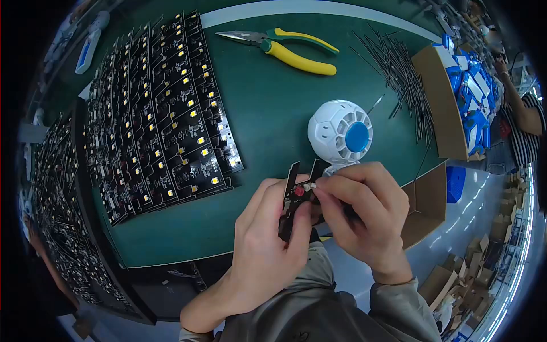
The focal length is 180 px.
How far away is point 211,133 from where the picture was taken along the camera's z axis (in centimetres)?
16.4

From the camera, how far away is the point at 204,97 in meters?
0.16

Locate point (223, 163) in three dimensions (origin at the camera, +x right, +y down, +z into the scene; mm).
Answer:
(-61, -10, 168)

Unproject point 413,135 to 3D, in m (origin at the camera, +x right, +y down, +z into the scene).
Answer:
(0.206, -0.061, 0.220)

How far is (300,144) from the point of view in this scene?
0.19 metres

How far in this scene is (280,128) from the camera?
0.18 m

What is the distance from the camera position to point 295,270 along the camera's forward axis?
134mm

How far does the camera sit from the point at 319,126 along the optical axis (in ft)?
0.48

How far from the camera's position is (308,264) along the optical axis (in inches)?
13.38

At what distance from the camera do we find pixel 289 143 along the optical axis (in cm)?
18.8

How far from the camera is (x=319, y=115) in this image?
0.484 feet
